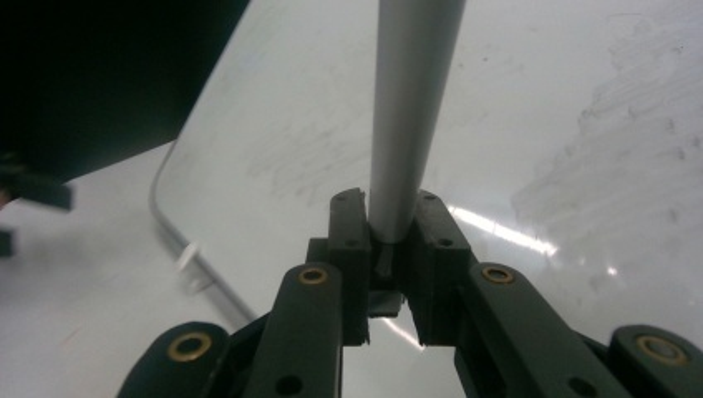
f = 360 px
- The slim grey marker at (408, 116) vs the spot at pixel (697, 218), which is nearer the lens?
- The slim grey marker at (408, 116)
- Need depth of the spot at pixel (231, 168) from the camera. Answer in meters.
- Around 0.276 m
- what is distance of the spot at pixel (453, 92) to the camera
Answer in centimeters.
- Around 18.2 cm
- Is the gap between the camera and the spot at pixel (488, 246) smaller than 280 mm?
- Yes
